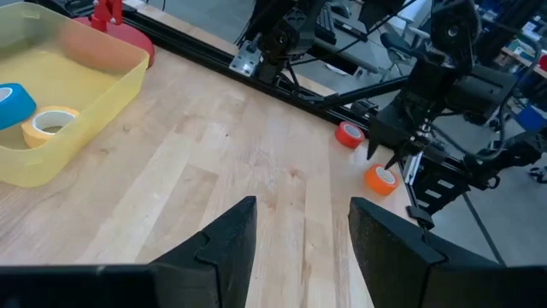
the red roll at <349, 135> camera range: 23.5 in.
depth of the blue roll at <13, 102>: 11.8 in.
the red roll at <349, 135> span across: 2.5 in.
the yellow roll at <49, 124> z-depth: 13.2 in.
